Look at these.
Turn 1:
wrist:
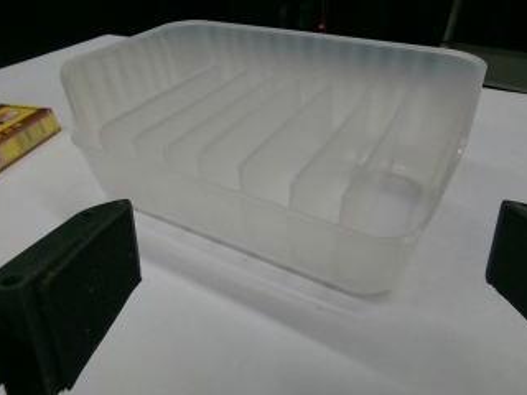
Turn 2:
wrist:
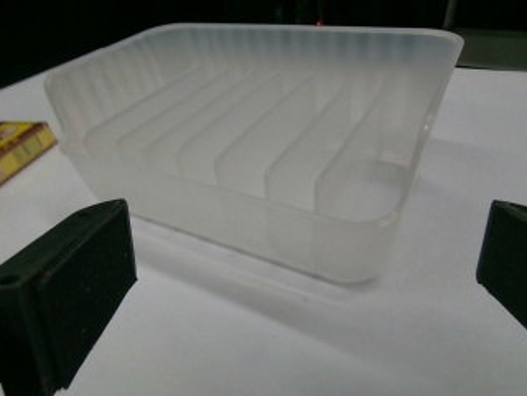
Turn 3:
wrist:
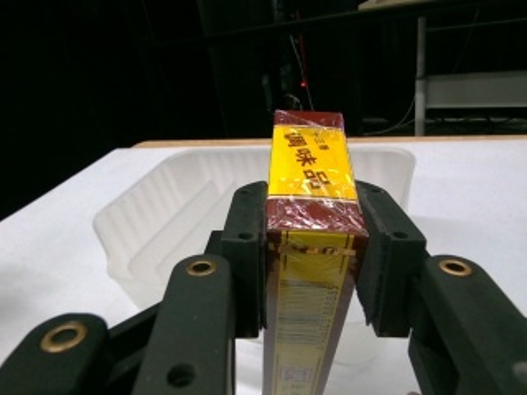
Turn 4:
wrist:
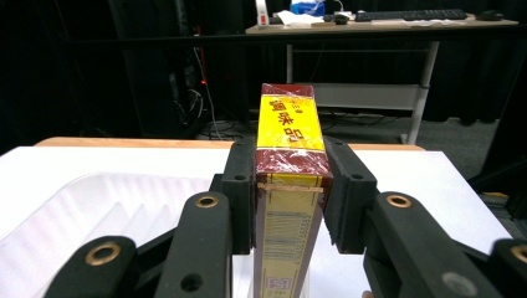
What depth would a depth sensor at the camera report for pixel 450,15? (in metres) 1.077 m
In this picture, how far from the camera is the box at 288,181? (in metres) 0.082 m
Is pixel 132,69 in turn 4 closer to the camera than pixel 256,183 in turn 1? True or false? false
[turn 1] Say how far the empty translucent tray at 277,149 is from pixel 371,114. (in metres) 0.091 m
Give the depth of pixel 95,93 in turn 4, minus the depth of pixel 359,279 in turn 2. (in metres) 1.206 m
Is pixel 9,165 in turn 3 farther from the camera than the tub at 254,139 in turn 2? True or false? true
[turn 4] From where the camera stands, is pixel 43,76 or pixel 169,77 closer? pixel 43,76
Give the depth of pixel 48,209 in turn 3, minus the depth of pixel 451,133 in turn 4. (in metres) -1.231 m
